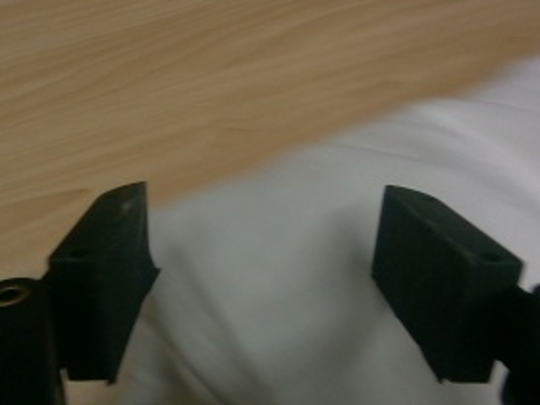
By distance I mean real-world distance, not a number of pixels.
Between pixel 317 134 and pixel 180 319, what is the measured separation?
0.385ft

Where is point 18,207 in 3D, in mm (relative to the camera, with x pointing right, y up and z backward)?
(-116, -2, -182)

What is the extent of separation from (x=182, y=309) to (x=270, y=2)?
0.220 m

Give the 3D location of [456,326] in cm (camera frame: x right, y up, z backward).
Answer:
(3.5, -2.4, -8.3)

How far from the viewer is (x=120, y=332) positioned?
80 mm

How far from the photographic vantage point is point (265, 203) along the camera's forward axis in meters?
0.191

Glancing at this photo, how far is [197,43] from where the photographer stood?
0.255m

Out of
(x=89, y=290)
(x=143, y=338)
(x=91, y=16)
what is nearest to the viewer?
(x=89, y=290)

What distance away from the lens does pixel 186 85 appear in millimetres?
233

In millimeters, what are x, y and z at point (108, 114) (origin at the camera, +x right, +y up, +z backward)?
(-87, 47, -217)

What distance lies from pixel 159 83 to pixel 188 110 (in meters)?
0.028

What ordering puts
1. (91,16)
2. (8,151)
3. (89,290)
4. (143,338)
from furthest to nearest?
(91,16) → (8,151) → (143,338) → (89,290)

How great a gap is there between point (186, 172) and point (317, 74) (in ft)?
0.337

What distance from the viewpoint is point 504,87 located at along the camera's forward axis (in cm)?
25.2

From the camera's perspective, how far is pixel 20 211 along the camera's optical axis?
18.1 cm

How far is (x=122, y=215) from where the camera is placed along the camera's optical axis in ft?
0.282

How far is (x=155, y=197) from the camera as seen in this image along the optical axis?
0.191 meters

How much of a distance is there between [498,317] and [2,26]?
306 millimetres

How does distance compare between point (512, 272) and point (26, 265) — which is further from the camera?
point (26, 265)

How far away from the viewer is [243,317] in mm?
160

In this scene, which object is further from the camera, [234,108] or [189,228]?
[234,108]

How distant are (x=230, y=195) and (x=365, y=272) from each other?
0.067 metres

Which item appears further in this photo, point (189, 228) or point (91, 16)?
point (91, 16)
